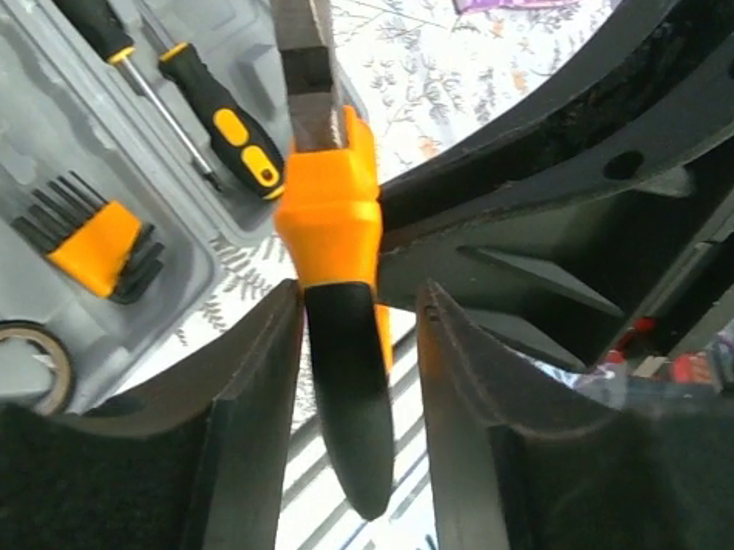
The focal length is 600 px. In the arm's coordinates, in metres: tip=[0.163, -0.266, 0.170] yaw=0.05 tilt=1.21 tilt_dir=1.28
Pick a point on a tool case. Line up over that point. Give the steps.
Tool case: at (8, 105)
Spot straight below the gripper: (126, 311)
Offset right in the picture ≈ -0.055 m
Offset up in the picture ≈ 0.079 m
Picture right, in the arm's axes = (cos(yaw), sin(yaw)) = (cos(0.05), sin(0.05)) = (0.999, 0.050)
Picture up, in the arm's axes = (-sin(yaw), cos(yaw)) = (-0.050, 0.999)
Move = offset right · picture right + offset up · picture up = -0.055 · (0.999, 0.050) + 0.079 · (-0.050, 0.999) = (-0.059, 0.076) m
New position = tip + move = (0.163, -0.266) + (-0.059, 0.076) = (0.104, -0.190) m
Length of the move = √((-0.059)² + 0.076²) = 0.096 m
Lined up to begin with (within 0.02 m)? 0.096 ≥ 0.02, so no
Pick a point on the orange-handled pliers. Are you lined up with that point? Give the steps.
Orange-handled pliers: at (328, 218)
Spot straight below the gripper: (126, 311)
Offset right in the picture ≈ -0.025 m (measured parallel to the ground, though from here the point appears right of the landing spot)
Offset up in the picture ≈ 0.012 m
Picture right, in the arm's axes = (cos(yaw), sin(yaw)) = (cos(0.05), sin(0.05)) = (0.999, 0.050)
Picture up, in the arm's axes = (-sin(yaw), cos(yaw)) = (-0.050, 0.999)
Move = offset right · picture right + offset up · picture up = -0.025 · (0.999, 0.050) + 0.012 · (-0.050, 0.999) = (-0.026, 0.011) m
New position = tip + move = (0.163, -0.266) + (-0.026, 0.011) = (0.137, -0.255) m
Length of the move = √((-0.026)² + 0.011²) = 0.028 m
Lined up (within 0.02 m)? 0.028 ≥ 0.02, so no
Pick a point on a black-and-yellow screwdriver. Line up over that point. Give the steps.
Black-and-yellow screwdriver: at (241, 144)
Spot straight below the gripper: (126, 311)
Offset right in the picture ≈ 0.039 m
Offset up in the picture ≈ 0.079 m
Picture right, in the arm's axes = (cos(yaw), sin(yaw)) = (cos(0.05), sin(0.05)) = (0.999, 0.050)
Picture up, in the arm's axes = (-sin(yaw), cos(yaw)) = (-0.050, 0.999)
Move = offset right · picture right + offset up · picture up = 0.039 · (0.999, 0.050) + 0.079 · (-0.050, 0.999) = (0.035, 0.081) m
New position = tip + move = (0.163, -0.266) + (0.035, 0.081) = (0.198, -0.185) m
Length of the move = √(0.035² + 0.081²) = 0.088 m
Lined up to begin with (within 0.02 m)? 0.088 ≥ 0.02, so no
